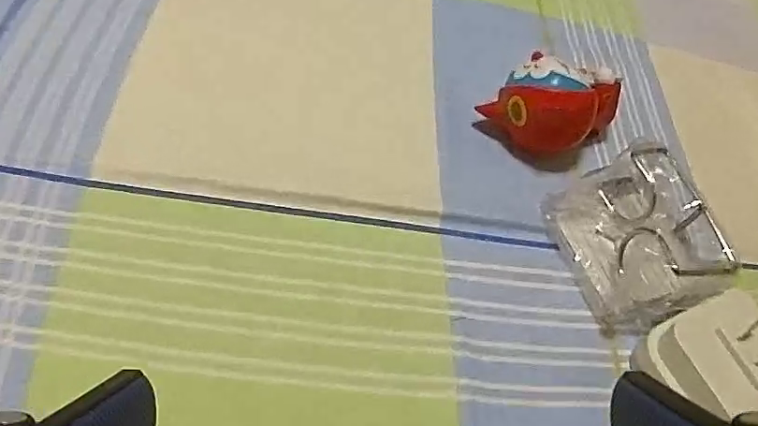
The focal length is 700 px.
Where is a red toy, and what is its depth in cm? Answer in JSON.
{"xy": [550, 105], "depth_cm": 29.7}
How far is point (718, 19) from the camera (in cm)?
47.7
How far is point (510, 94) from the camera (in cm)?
30.6
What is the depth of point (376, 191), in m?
0.29
